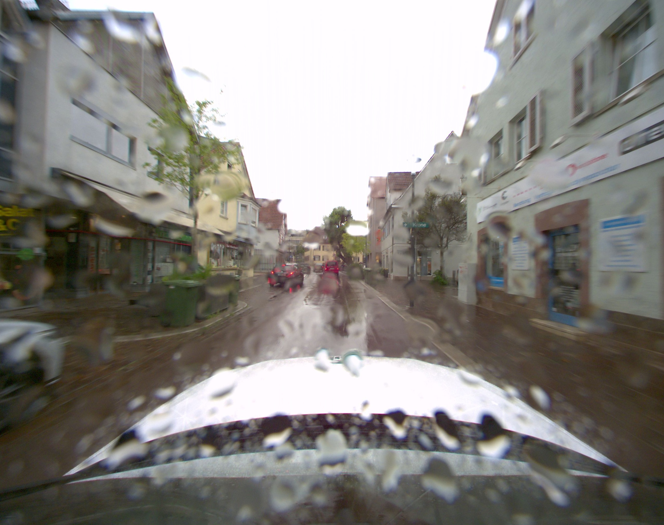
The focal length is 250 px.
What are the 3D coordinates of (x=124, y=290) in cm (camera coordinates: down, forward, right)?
(114, 1038, -850)

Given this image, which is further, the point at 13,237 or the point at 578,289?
the point at 13,237

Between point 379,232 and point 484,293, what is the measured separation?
30.5 meters

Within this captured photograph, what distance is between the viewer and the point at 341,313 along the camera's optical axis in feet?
24.4

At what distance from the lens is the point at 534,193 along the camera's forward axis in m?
5.94

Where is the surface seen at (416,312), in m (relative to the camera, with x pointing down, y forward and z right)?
(1.44, 7.24, 2.48)

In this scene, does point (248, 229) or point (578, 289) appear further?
point (248, 229)

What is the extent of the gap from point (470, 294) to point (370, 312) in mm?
4012

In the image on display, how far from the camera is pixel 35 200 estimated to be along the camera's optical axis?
743 centimetres

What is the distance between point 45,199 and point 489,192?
13490 millimetres

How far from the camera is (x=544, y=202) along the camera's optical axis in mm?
5663

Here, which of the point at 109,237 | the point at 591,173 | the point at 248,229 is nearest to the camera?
the point at 591,173

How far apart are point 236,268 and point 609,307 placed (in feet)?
63.8

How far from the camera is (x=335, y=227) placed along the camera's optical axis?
37.4 meters

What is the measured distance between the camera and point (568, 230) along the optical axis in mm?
5208

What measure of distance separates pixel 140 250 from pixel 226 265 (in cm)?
685

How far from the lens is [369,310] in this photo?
25.8 ft

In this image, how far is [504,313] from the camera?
23.1ft

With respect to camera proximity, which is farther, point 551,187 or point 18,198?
point 18,198

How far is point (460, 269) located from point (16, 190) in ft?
44.3

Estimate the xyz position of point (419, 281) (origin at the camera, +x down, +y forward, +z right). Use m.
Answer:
(1.34, 18.14, 6.42)

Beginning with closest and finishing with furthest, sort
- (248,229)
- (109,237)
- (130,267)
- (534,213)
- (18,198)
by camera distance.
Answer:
(534,213), (18,198), (109,237), (130,267), (248,229)

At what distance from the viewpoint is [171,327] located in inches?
225
